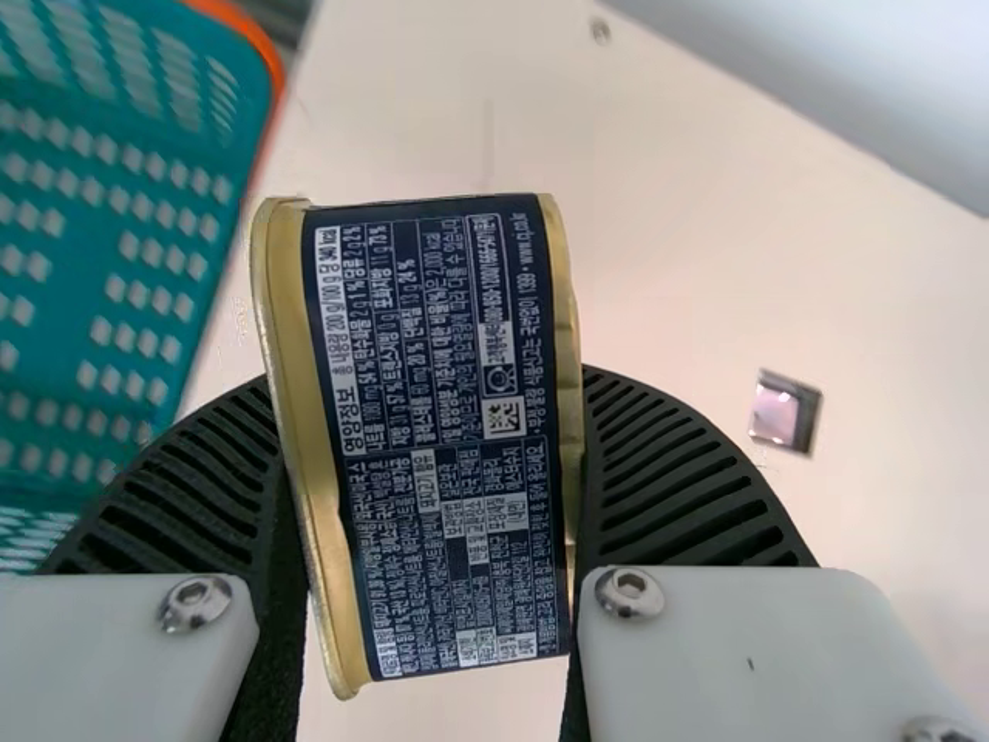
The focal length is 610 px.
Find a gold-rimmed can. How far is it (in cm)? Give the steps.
Location: (447, 449)
Opposite edges: (397, 203), (481, 667)
Size in the image = √((481 − 397)² + (667 − 203)²) = 472 px
True size ≈ 8.1 cm
Depth = focal length × true size ÷ size in the image = 610 × 8.1 ÷ 472 = 10.5 cm
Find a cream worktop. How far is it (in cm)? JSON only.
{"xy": [649, 246], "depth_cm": 40.8}
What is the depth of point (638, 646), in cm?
6.2
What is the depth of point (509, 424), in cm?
9.7
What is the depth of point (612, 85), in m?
0.403
